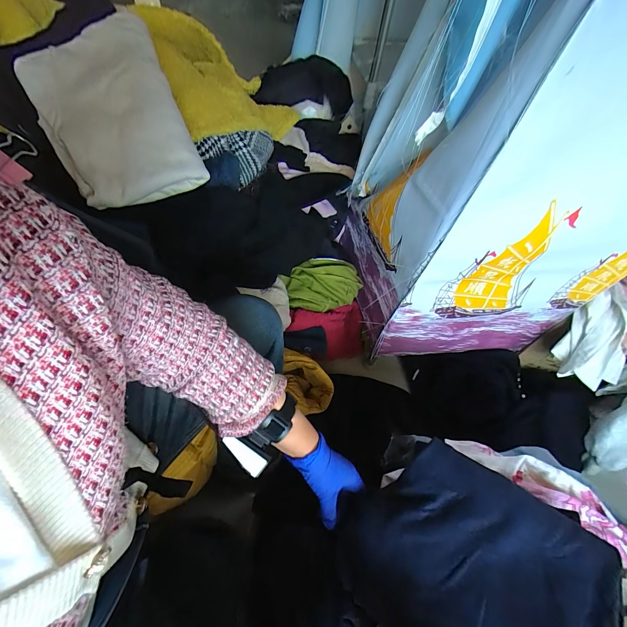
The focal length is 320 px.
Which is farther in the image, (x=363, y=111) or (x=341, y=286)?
(x=363, y=111)

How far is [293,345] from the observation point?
0.765 metres

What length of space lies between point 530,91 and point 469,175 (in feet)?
0.361

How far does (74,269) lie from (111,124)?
44.3 cm

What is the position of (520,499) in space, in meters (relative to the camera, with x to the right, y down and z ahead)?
(0.258, 0.231, 0.395)

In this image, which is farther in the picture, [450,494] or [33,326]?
[450,494]

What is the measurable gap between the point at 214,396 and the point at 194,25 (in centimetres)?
94.5

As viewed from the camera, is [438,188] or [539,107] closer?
[539,107]

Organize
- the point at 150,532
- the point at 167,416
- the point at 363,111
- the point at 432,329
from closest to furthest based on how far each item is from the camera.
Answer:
the point at 167,416
the point at 150,532
the point at 432,329
the point at 363,111

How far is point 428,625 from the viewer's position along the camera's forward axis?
342 millimetres

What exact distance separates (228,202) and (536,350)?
36.15 inches

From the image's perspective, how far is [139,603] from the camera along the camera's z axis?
1.388 feet

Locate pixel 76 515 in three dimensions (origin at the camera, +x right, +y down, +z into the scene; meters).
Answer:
(-0.164, 0.140, 0.220)

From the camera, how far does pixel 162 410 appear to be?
1.497 feet

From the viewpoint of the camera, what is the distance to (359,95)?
1.087m

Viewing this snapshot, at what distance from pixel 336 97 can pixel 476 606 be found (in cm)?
111.6

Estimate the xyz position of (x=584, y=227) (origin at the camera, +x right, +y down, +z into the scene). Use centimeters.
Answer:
(43.8, -14.0, 51.3)

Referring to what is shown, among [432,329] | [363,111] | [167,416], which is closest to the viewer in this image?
[167,416]

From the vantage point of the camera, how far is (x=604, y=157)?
0.408 m

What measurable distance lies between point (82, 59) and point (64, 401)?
0.618m

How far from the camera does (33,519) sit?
0.637ft

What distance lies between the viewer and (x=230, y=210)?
68.7 cm

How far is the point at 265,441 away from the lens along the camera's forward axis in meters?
0.407
